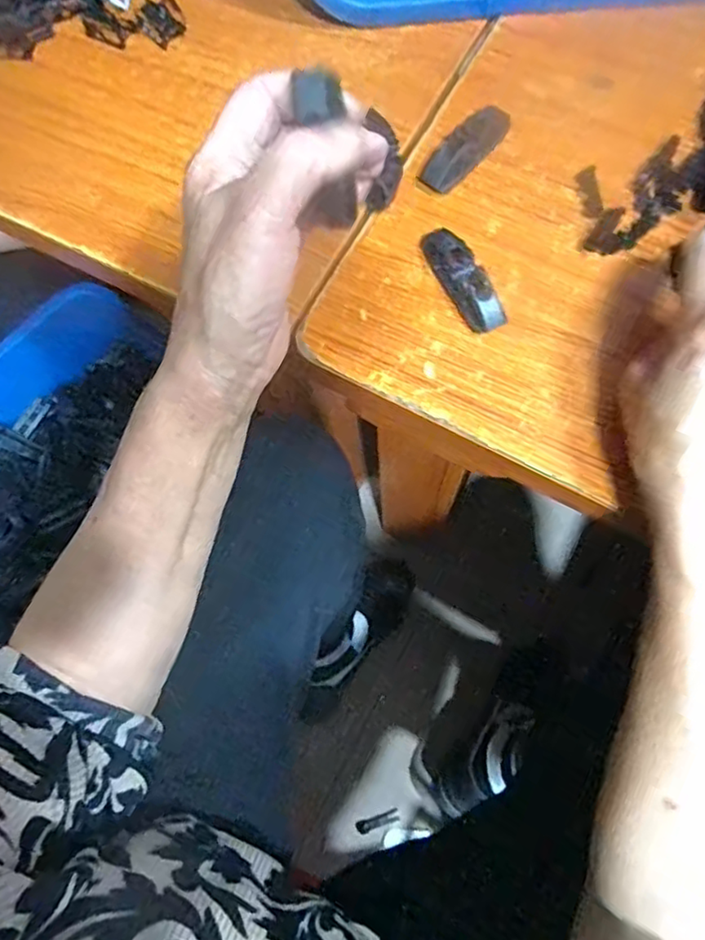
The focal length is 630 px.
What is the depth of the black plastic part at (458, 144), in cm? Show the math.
Edges: (426, 187), (503, 110)
Actual size ≈ 6.9 cm
Apparent size = sqrt((503 - 426)^2 + (187 - 110)^2) = 109 px
Depth = focal length * actual size / apparent size = 630 * 6.9 / 109 = 39.9 cm
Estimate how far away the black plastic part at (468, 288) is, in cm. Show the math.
Edges: (432, 230), (494, 329)
Actual size ≈ 6.8 cm
Apparent size = sqrt((494 - 432)^2 + (329 - 230)^2) = 117 px
Depth = focal length * actual size / apparent size = 630 * 6.8 / 117 = 36.6 cm
